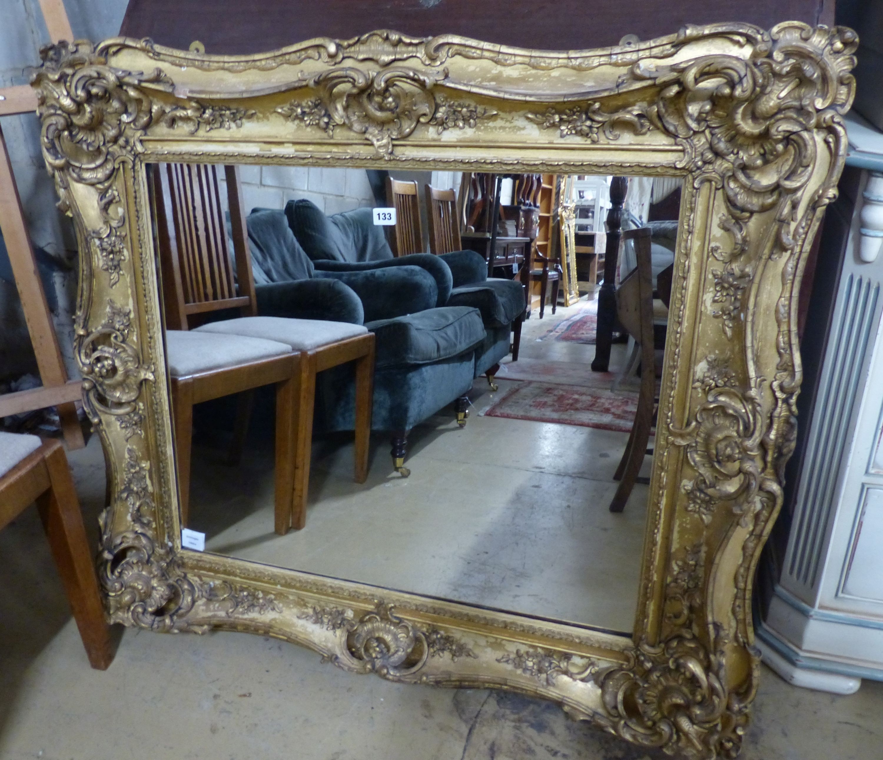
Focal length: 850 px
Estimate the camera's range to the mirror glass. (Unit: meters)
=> 1.46 metres.
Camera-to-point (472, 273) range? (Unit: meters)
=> The depth is 1.35 metres.
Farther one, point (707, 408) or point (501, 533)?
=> Farther: point (501, 533)
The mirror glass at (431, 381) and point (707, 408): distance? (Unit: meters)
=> roughly 0.50 metres
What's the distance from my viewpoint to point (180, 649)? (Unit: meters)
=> Close to 1.39 metres.
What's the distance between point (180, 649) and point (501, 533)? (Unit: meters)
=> Roughly 0.56 metres in a straight line.
